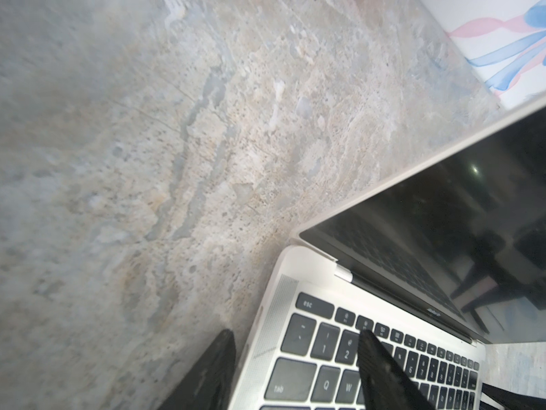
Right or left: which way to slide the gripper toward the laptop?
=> right
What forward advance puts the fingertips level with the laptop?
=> 21 mm
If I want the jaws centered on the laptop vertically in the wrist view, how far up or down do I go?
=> up 25 mm
